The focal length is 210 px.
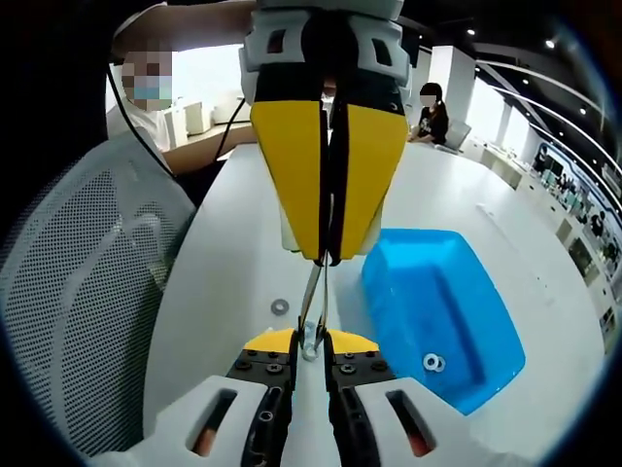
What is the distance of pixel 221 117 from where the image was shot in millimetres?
3428

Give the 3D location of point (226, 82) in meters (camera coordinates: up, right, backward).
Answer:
(3.041, -1.674, -2.891)

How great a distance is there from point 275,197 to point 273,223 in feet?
0.20

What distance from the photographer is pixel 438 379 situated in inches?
4.68

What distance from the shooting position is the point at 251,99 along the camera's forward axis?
63 millimetres

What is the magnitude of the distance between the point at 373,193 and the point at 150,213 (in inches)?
10.02

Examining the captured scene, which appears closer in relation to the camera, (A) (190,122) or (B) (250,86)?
(B) (250,86)

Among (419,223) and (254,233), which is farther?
(419,223)

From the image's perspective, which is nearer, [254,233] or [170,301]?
[170,301]

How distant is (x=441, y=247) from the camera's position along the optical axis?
0.637 ft

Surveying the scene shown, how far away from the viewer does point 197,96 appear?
294.8 centimetres

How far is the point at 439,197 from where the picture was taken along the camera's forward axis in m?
0.37

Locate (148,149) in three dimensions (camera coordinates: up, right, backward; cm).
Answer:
(11.2, -20.8, -17.9)

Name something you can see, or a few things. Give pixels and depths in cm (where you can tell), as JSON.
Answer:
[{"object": "bench", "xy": [233, 283], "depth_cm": 18.5}, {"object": "tweezers", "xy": [310, 291]}, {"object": "container", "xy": [438, 283], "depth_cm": 19.7}, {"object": "loose washer", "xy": [280, 307], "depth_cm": 17.1}]

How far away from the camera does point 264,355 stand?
0.07 meters

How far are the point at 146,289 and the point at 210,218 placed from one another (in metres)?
0.13

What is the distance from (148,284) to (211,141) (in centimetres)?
41.6

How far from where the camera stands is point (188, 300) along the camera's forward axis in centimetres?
16.3
